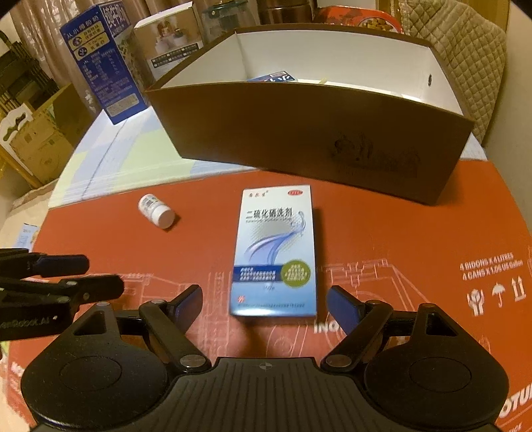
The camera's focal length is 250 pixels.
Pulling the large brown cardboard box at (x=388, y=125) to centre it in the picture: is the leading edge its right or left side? left
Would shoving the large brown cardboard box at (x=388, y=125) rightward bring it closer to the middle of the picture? no
